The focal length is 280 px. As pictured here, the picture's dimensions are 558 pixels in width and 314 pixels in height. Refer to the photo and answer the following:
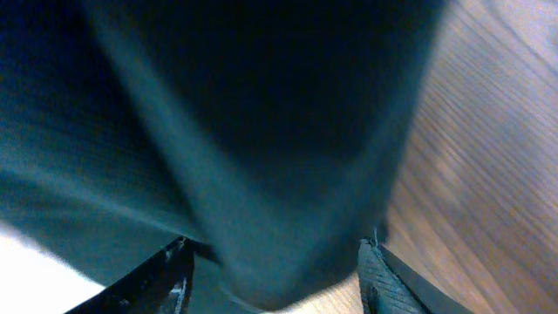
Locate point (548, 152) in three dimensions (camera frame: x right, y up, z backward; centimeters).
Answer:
(23.2, 0.3, -23.9)

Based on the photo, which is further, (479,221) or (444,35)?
(444,35)

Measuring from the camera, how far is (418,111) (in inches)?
10.18

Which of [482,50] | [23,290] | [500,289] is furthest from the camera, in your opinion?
[482,50]

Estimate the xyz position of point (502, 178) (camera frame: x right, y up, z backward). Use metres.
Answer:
(0.190, -0.019, -0.235)

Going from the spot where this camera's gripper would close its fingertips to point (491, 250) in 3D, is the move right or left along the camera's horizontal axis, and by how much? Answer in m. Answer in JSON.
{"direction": "right", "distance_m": 0.169}

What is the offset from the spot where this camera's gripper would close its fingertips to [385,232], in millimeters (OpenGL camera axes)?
(89, -28, -135)

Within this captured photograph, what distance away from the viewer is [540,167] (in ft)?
0.77

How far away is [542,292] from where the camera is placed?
0.684ft

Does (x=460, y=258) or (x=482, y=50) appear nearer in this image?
(x=460, y=258)

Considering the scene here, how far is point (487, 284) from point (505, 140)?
122 mm

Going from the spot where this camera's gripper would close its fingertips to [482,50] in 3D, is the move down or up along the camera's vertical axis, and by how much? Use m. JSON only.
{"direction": "up", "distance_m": 0.138}

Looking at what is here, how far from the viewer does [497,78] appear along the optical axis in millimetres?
262

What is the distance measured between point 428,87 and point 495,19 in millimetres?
107

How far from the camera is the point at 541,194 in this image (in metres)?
0.23

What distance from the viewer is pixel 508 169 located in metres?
0.24

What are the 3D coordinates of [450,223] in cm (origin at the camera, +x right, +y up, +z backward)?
(14.1, -5.5, -22.8)

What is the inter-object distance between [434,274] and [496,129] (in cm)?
13.9

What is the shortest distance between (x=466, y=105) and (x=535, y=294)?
0.16 metres

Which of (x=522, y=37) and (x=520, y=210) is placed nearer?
(x=520, y=210)

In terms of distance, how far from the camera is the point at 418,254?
0.22 meters

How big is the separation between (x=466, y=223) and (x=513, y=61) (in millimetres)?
166

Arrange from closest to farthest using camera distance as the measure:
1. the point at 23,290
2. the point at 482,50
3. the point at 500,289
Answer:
the point at 500,289, the point at 23,290, the point at 482,50

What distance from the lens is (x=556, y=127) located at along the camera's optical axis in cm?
24.4

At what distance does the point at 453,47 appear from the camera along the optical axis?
276mm

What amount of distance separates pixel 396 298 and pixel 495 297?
8.16 inches

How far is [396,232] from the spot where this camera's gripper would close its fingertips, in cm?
16.8
